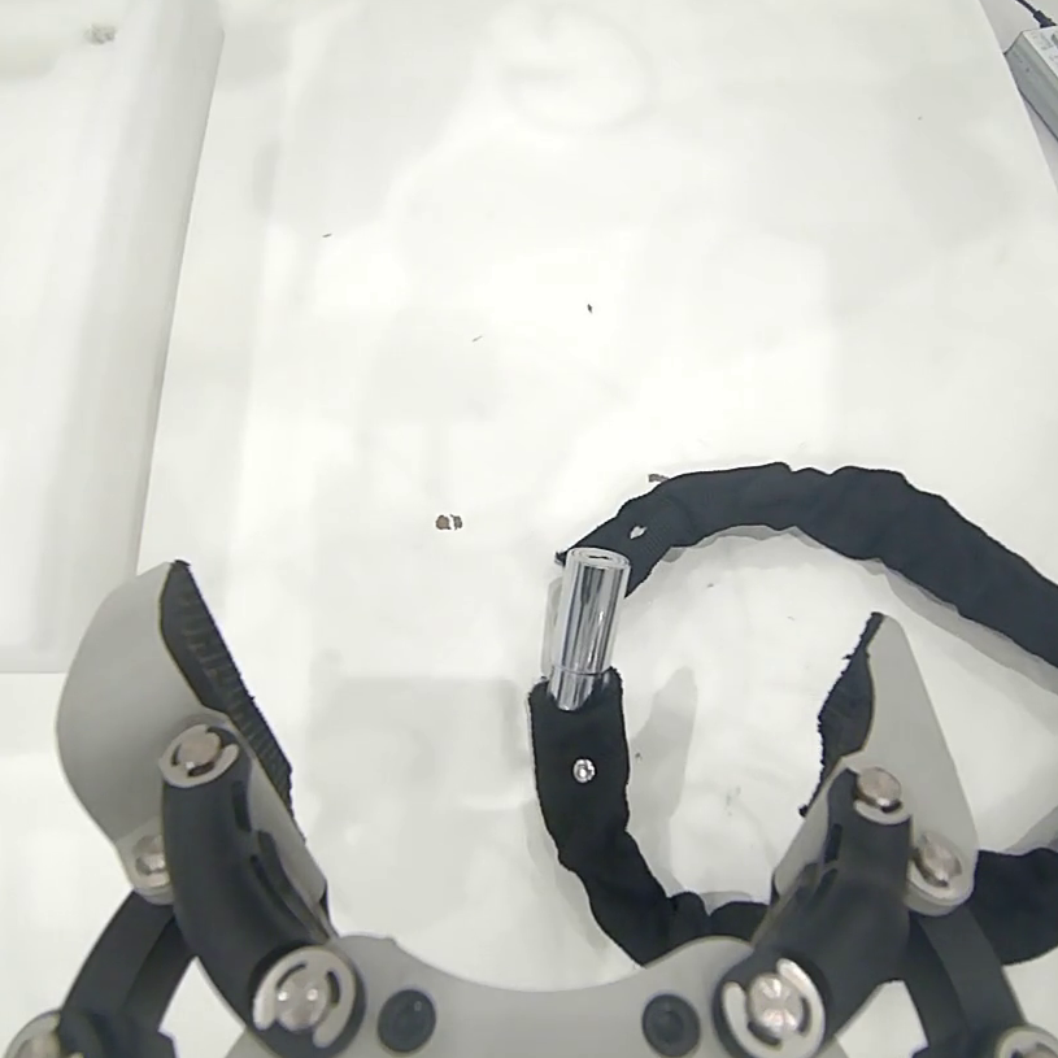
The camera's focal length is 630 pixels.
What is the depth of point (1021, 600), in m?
0.21
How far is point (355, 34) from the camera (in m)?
0.27
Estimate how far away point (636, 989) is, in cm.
6.0
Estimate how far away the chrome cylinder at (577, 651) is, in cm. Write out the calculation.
Actual size ≈ 4.8 cm
Opposite edges: (565, 708), (601, 549)
Size in the image = √((601 - 565)² + (708 - 549)²) = 163 px
Distance = focal length × actual size / size in the image = 630 × 4.8 / 163 = 18.6 cm
